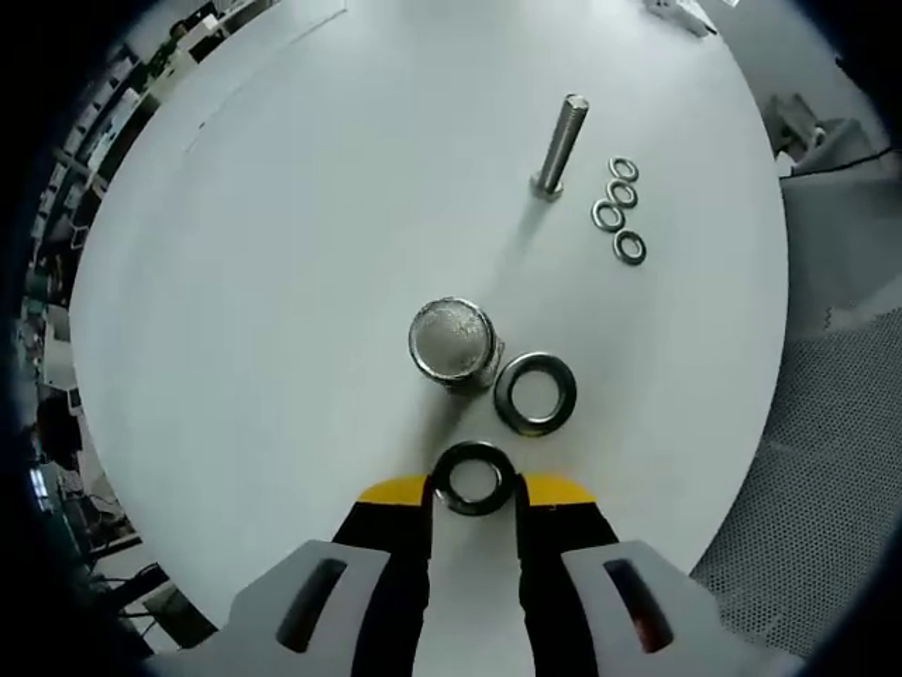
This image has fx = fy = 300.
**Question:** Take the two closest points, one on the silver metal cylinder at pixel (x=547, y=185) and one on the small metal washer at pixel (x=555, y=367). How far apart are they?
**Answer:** approx. 7.6 cm

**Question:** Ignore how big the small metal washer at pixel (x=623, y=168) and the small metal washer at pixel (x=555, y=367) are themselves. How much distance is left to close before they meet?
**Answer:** approx. 10.8 cm

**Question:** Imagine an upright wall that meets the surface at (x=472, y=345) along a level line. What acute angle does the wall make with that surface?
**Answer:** approx. 88 deg

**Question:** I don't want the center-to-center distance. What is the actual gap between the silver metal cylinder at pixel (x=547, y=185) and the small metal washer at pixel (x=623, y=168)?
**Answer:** approx. 3.8 cm

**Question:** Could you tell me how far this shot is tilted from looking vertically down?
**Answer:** approx. 8 deg

